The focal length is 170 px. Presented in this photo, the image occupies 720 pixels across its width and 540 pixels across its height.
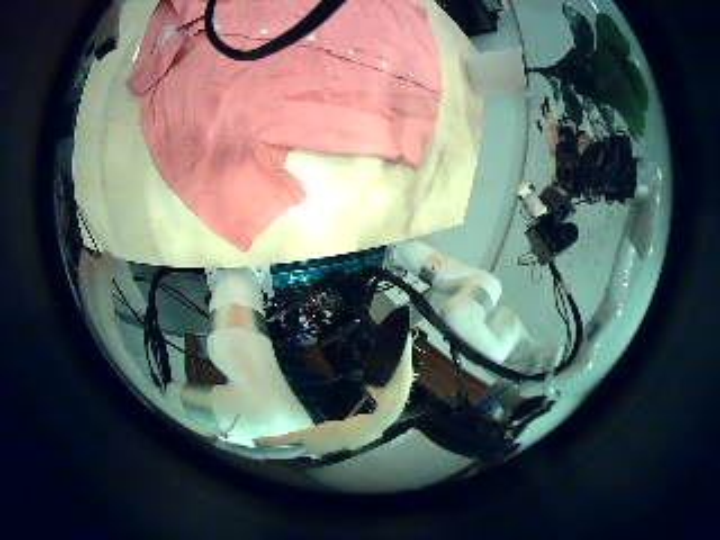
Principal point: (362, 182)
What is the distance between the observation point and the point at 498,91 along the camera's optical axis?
0.448 meters

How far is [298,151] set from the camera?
25.9 cm

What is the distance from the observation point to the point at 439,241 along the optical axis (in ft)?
4.012

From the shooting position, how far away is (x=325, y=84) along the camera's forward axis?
250 mm

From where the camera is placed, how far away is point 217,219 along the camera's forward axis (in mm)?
199

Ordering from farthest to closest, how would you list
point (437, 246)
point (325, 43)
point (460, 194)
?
point (437, 246)
point (460, 194)
point (325, 43)

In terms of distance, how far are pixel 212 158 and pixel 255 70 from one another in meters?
0.137

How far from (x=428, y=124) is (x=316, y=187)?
31.8 cm

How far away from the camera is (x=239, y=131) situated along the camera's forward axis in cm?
19.6

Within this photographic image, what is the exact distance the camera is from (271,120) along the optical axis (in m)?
0.218

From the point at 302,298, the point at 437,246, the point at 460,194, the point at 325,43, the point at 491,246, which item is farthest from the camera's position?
the point at 437,246

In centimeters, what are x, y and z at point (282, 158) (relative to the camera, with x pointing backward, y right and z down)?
(-23.4, -11.8, -3.5)

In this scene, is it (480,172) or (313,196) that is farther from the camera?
(480,172)

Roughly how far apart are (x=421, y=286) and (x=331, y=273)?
3.388 ft

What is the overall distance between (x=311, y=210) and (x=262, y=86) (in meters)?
0.215

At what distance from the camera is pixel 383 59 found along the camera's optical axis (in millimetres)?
295

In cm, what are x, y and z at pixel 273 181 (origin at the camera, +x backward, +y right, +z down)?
(-23.6, -13.3, -0.2)

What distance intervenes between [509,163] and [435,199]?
0.776 m

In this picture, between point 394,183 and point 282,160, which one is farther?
point 394,183

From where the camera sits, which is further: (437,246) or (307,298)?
(437,246)

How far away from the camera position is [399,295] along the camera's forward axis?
104.5 cm

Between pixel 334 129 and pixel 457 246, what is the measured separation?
124.7cm

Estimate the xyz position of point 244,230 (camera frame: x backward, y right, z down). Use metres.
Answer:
(-0.223, -0.182, 0.074)
